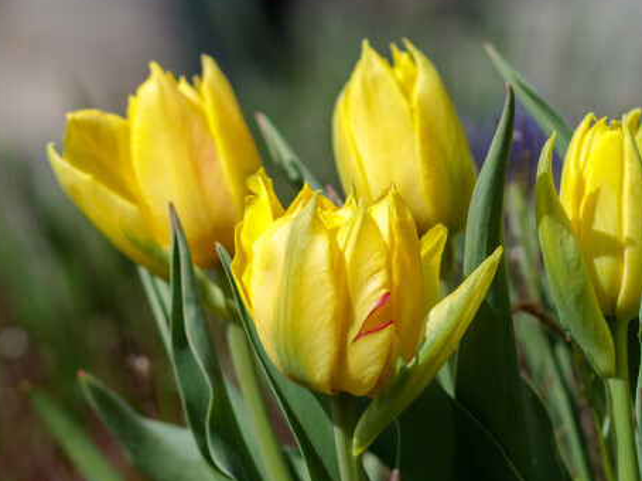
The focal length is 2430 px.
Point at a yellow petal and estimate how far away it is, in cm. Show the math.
Position in the image: (300, 293)
Endpoints: (299, 194), (307, 388)
Size in pixels = sqrt((307 - 299)**2 + (388 - 194)**2) = 194 px
True size ~ 5.1 cm
Distance = focal length * true size / size in pixels = 2430 * 5.1 / 194 = 63.9 cm
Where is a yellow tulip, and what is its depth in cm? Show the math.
Position in the image: (337, 285)
Endpoints: (249, 191), (407, 361)
Size in pixels = sqrt((407 - 249)**2 + (361 - 191)**2) = 232 px
True size ~ 6.1 cm
Distance = focal length * true size / size in pixels = 2430 * 6.1 / 232 = 63.9 cm
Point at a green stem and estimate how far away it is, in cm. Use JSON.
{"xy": [624, 432], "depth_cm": 70.3}
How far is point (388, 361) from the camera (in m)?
0.648
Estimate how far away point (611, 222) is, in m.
0.682
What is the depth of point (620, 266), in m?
0.686
